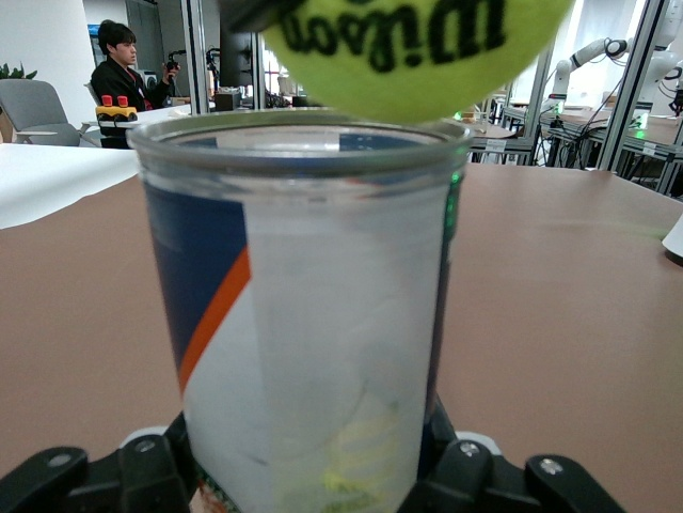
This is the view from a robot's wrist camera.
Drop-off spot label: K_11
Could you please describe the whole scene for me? A clear container with a navy, orange and white label stands between black gripper fingers, with a yellow-green ball just above its rim. Behind it is a brown tabletop in a bright indoor workspace. A person in dark clothing sits in the background on the left, and white robot arms are visible on the right.
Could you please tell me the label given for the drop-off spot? The drop-off spot label is K_11.
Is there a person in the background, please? Yes, a person in dark clothing is sitting in the background.
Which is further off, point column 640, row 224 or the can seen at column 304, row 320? point column 640, row 224
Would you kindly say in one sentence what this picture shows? The picture shows a yellow-green ball held above an open, see-through container on a brown table in a workspace.
